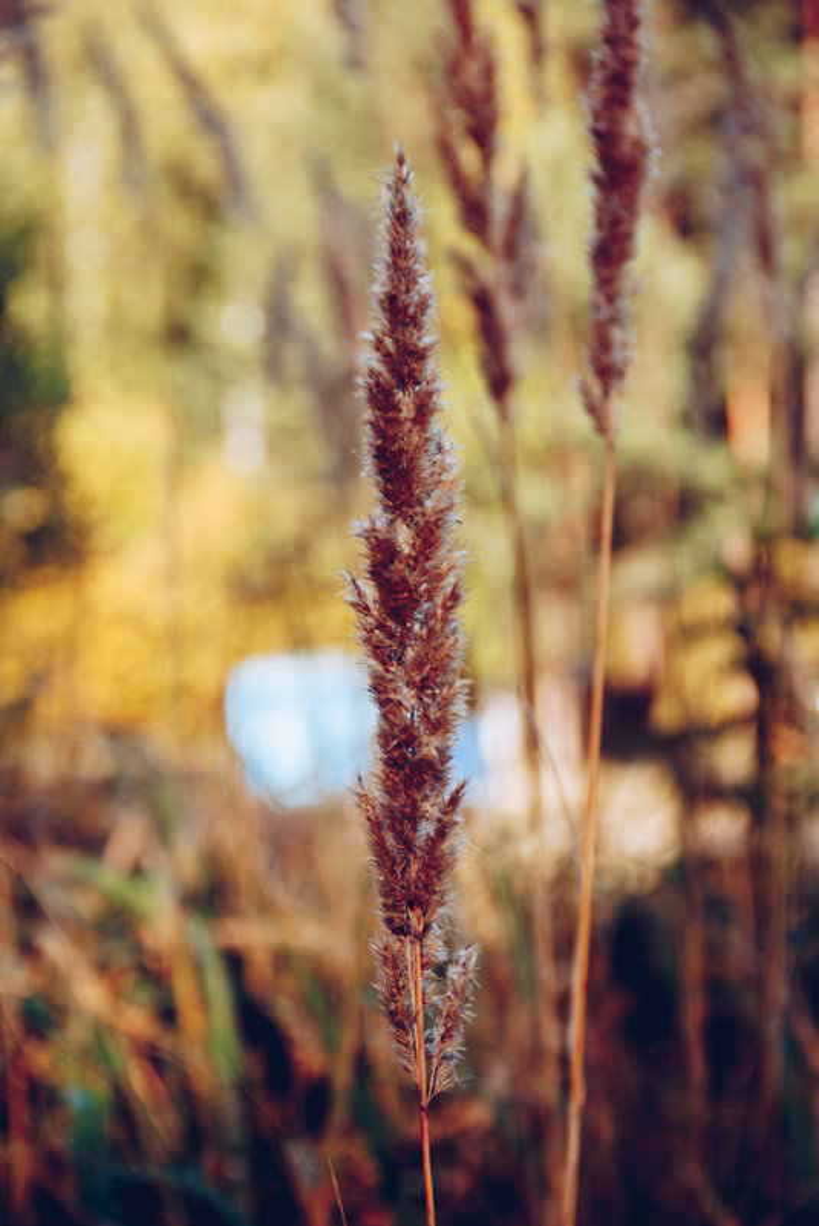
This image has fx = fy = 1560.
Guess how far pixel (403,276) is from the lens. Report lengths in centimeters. 33.0
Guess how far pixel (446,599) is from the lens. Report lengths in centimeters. 33.4
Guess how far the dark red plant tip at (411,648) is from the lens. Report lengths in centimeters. 33.2
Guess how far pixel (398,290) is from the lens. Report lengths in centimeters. 33.0
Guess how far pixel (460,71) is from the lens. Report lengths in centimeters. 46.0
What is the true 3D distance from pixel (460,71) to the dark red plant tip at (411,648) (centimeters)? 21.1
